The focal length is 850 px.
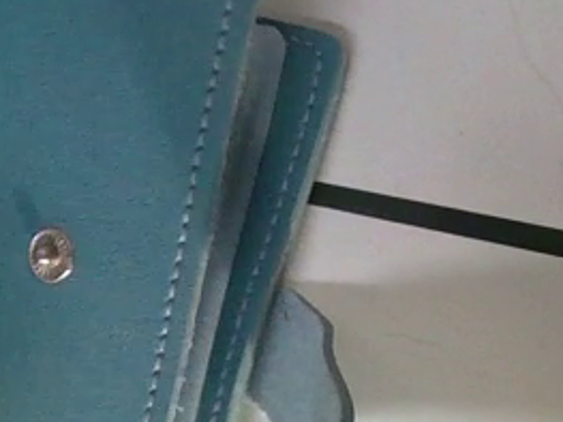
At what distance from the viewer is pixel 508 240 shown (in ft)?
0.41

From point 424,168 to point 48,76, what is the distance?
0.211ft

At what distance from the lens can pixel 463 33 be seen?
129 millimetres

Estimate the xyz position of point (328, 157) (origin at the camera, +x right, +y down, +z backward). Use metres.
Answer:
(0.008, -0.009, -0.139)

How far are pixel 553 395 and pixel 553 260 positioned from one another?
2.0cm

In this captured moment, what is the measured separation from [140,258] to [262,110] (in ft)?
0.10

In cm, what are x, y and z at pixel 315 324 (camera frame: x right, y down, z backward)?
(0.6, 1.8, -13.4)

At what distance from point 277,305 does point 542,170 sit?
0.05 meters

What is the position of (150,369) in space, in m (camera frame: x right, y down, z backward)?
(-0.020, 0.025, -0.133)

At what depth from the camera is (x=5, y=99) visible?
5.78 inches

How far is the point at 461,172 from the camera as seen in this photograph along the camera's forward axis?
12.8 centimetres

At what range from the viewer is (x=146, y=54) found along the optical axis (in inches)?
5.32

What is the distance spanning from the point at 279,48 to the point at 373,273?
39mm

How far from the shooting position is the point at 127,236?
0.445ft

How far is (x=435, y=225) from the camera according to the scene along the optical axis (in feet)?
0.43

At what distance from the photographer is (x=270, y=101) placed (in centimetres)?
13.8

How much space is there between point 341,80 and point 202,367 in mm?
52

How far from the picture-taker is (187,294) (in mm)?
131
